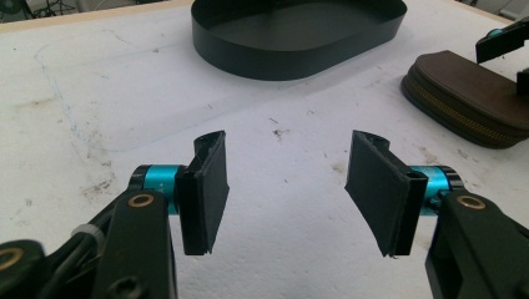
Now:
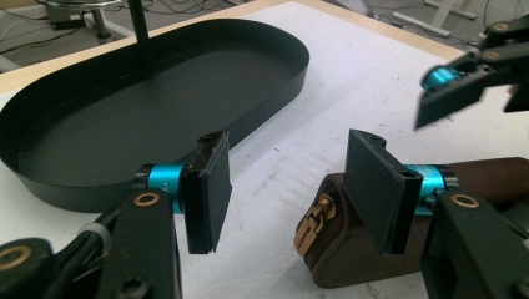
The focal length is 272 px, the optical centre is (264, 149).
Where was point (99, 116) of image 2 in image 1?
[238, 29]
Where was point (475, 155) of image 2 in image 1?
out of view
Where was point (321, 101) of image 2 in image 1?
[412, 46]
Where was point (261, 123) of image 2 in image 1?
[363, 51]
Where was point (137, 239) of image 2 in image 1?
on the gripper
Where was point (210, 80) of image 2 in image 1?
[317, 20]
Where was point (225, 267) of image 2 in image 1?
[346, 122]
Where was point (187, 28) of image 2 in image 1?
out of view
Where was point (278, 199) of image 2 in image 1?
[382, 96]
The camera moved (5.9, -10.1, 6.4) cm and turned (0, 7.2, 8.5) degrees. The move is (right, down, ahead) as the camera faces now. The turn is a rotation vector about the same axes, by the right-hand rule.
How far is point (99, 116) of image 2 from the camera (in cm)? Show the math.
In image 1: (238, 29)
Lens distortion: small
Without the rotation = (238, 29) rotated by (0, -7.2, -8.5) degrees = (185, 34)
Parallax in x = 185 - 99 = 86 px
Pixels from centre = 185 - 264 = -79 px
Depth = (focal length · move right - pixels from centre · move ahead) / parallax = (272 · 5.9 - (-79) · 6.4) / 86 = (1604.8 - (-505.6)) / 86 = 2110.4 / 86 = 24.5 cm
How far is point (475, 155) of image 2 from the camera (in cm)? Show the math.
In image 1: out of view, so can't triangulate
Depth by eye ≈ 25.8 cm
